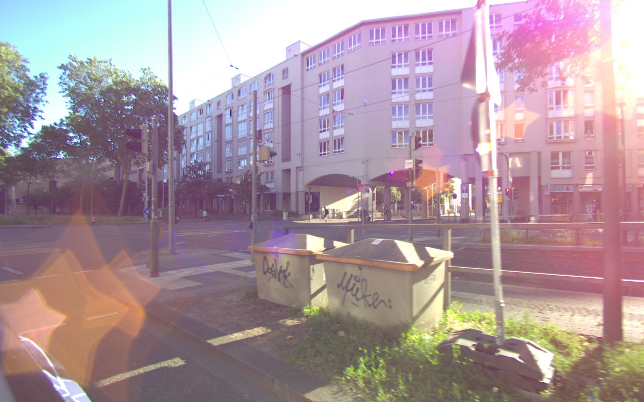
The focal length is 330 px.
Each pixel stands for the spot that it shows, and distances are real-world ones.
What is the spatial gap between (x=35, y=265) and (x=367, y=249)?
9.73 meters

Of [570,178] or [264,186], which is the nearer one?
[570,178]

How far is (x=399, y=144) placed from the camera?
118ft

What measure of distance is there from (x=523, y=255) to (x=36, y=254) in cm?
1550

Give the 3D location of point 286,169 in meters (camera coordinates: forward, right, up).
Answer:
(44.01, -4.02, 3.87)

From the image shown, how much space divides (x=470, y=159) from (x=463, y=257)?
26.2m

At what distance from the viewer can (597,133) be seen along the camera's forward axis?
30.2 metres

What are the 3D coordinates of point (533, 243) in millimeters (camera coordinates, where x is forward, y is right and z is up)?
(12410, 8040, -1558)

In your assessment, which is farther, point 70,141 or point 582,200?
point 70,141

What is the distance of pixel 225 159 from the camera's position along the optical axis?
55.2 m

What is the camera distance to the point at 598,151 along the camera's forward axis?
30188 millimetres

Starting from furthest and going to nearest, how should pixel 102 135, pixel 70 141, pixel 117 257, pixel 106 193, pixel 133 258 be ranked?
pixel 106 193
pixel 70 141
pixel 102 135
pixel 117 257
pixel 133 258

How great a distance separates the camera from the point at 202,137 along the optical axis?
62022mm

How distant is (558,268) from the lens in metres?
7.78

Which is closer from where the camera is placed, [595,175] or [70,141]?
[595,175]

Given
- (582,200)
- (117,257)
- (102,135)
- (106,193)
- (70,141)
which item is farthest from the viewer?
(106,193)

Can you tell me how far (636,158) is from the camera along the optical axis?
29.4 metres

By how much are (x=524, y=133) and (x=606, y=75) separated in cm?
3374

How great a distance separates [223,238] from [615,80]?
16076mm

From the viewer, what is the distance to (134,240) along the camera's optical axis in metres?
15.5

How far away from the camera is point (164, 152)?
39.3 meters

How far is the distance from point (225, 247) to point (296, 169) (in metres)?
30.4

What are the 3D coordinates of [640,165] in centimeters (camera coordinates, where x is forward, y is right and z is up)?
(2949, 2854, 291)
